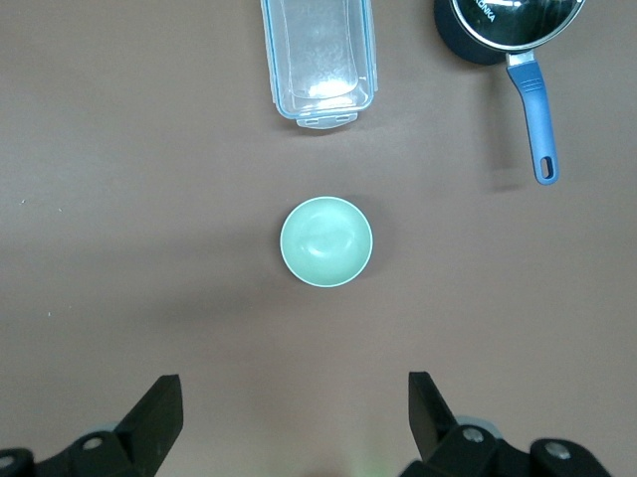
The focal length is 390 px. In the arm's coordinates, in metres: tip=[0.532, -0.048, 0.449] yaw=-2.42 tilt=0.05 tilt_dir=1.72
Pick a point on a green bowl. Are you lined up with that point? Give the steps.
Green bowl: at (325, 234)
Going straight down, the gripper lands at: (319, 232)
Offset right in the image ≈ 0.010 m
Offset up in the image ≈ -0.002 m
Image right, in the arm's axes = (cos(yaw), sin(yaw)) = (cos(-2.42), sin(-2.42)) = (-0.751, -0.661)
Image up, in the arm's axes = (-sin(yaw), cos(yaw)) = (0.661, -0.751)
Move = offset right × image right + offset up × image up = 0.010 × (-0.751, -0.661) + (-0.002) × (0.661, -0.751) = (-0.009, -0.005) m
New position = tip + move = (0.532, -0.048) + (-0.009, -0.005) = (0.523, -0.053) m
Distance to move = √((-0.009)² + (-0.005)²) = 0.010 m
Lined up (within 0.02 m)? 0.010 < 0.02, so yes
